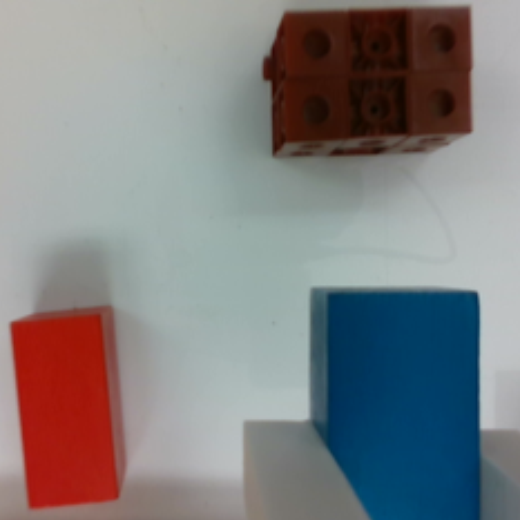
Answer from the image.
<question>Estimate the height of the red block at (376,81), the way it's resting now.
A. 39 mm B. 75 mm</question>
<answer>A. 39 mm</answer>
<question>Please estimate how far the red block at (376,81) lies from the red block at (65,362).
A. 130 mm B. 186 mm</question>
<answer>A. 130 mm</answer>
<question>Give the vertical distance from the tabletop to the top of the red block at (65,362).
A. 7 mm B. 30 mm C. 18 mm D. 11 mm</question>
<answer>B. 30 mm</answer>
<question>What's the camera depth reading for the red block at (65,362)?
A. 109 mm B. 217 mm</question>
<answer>B. 217 mm</answer>
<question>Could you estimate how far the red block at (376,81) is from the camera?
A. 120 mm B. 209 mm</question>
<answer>B. 209 mm</answer>
